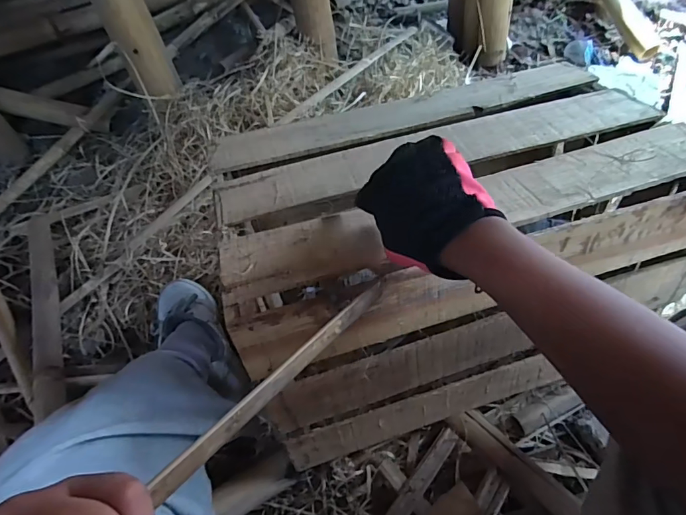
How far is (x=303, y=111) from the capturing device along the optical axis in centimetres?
106.8

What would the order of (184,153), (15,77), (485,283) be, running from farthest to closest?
(15,77) → (184,153) → (485,283)

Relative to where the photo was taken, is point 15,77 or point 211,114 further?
point 15,77

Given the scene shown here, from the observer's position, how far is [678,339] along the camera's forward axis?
0.875 ft

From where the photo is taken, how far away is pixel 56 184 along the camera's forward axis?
3.924ft

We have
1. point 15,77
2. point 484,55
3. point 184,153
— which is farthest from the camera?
point 15,77

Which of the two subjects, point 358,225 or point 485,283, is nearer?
point 485,283

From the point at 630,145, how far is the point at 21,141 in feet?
4.72

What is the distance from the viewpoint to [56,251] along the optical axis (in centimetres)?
102.1

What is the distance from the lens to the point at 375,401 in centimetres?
56.4

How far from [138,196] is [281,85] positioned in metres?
0.43

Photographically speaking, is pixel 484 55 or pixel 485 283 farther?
pixel 484 55

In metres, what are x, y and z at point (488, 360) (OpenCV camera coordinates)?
(0.195, 0.138, 0.581)

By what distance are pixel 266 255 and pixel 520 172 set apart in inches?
12.15

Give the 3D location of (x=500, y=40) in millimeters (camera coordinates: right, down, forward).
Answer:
(472, -648, 1301)

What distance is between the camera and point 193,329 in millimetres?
702

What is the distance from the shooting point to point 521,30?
1485mm

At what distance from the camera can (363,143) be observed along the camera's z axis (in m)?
0.61

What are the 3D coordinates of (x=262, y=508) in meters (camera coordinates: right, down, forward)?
(-0.118, 0.374, 0.677)

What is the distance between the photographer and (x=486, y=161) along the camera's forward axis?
53.5 centimetres

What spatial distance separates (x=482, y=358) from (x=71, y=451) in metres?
0.45

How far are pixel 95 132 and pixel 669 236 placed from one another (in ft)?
4.41

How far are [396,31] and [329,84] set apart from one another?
31.0 centimetres
